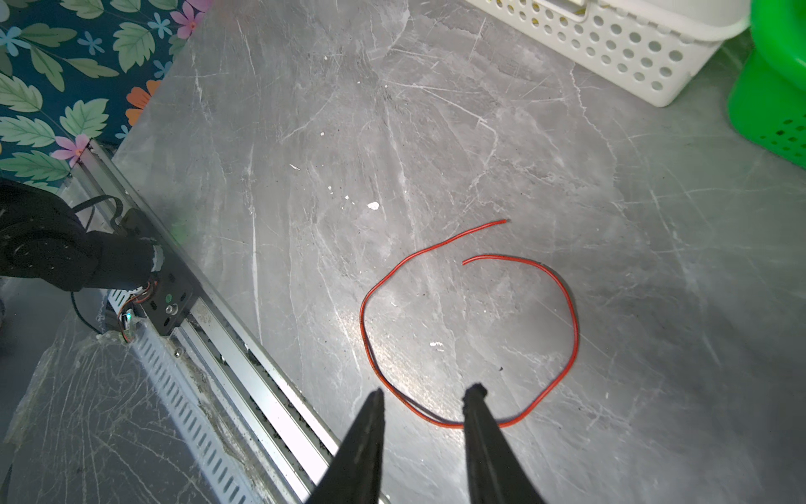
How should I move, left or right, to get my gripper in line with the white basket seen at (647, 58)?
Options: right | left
right
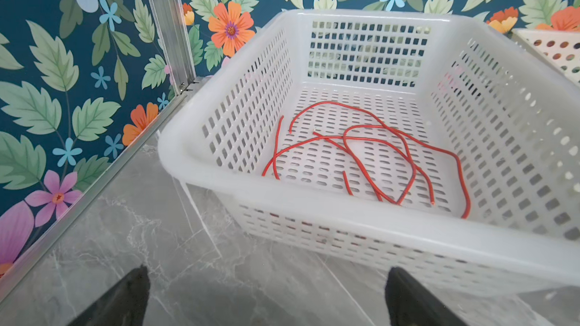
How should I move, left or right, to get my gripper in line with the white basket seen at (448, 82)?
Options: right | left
right
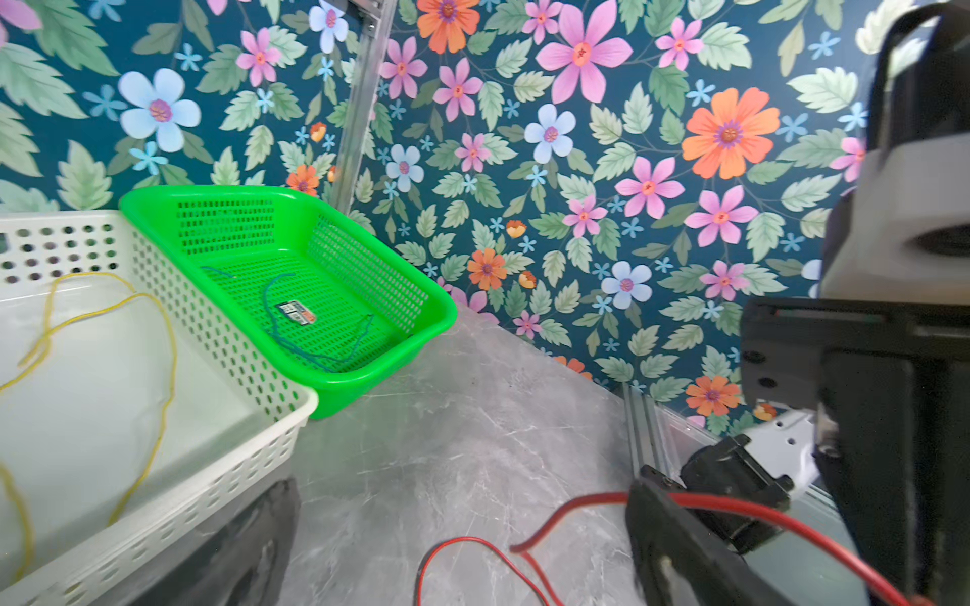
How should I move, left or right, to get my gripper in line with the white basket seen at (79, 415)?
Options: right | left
left
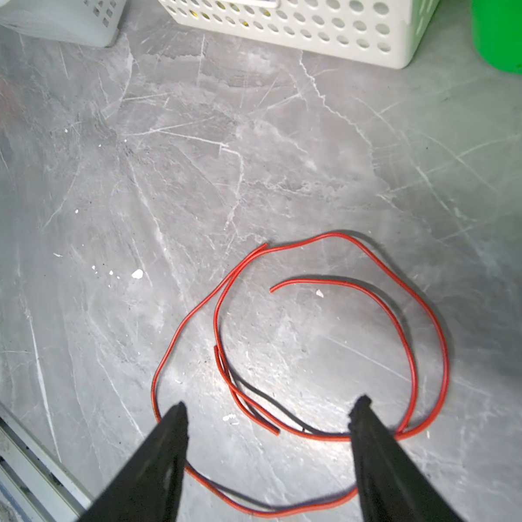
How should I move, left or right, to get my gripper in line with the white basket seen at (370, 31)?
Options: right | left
right
